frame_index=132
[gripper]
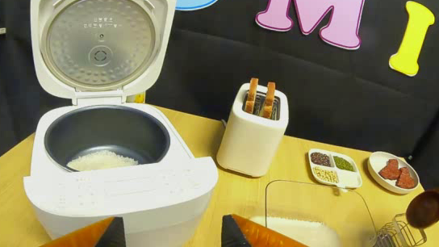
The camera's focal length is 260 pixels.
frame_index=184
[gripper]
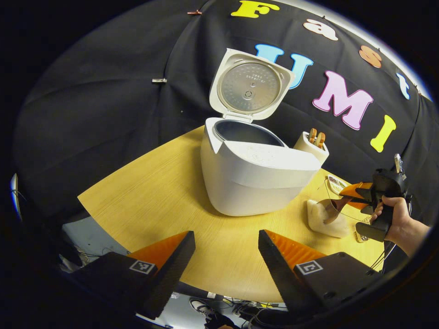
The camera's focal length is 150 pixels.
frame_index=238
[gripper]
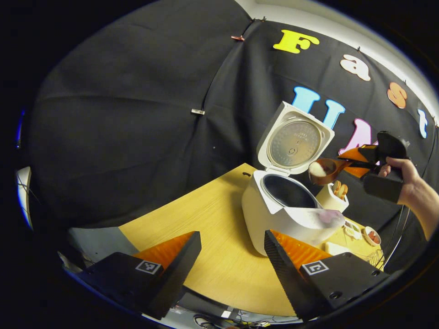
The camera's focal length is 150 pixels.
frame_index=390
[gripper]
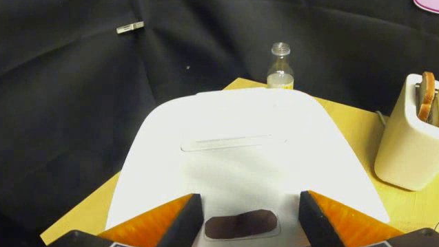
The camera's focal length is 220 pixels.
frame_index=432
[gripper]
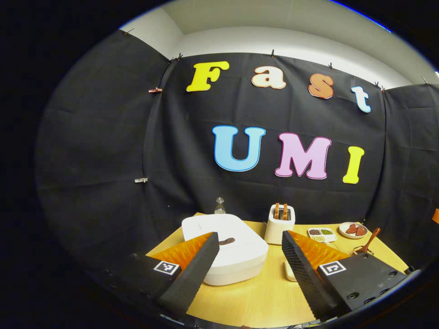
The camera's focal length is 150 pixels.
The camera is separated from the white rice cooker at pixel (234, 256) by 11.8 inches.
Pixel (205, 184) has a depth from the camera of 36.4 inches.
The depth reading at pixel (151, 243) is 36.6 inches.
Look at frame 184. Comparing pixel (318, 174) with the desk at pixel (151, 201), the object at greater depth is pixel (318, 174).
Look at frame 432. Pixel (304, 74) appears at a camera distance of 28.0 inches.
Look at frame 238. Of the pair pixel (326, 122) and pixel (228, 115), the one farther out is pixel (228, 115).
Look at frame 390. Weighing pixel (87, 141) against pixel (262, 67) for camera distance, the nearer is pixel (262, 67).
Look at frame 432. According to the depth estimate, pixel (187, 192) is 38.3 inches from the camera.
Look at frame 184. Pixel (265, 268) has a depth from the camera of 8.5 inches.
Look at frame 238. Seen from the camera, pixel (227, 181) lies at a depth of 24.9 inches.
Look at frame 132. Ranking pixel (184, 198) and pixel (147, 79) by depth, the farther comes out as pixel (147, 79).
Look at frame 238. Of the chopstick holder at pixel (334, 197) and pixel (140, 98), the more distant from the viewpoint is pixel (140, 98).
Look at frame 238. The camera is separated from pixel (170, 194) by 41.2 inches.
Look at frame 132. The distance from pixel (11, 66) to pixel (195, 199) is 36.4 inches.
